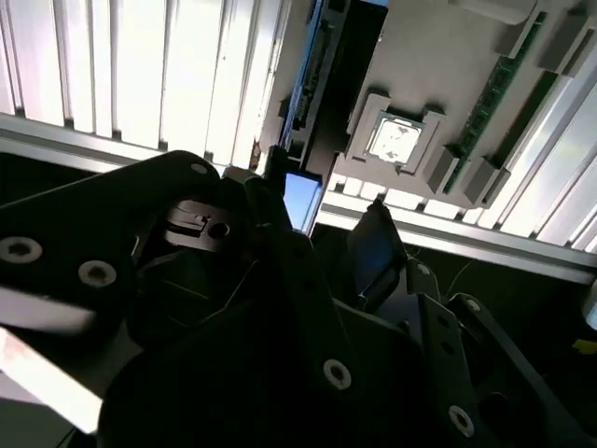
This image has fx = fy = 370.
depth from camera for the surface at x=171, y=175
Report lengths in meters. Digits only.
0.098
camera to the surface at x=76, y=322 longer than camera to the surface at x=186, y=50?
No
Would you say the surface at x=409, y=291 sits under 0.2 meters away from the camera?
Yes
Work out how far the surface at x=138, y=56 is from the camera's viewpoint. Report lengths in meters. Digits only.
0.280
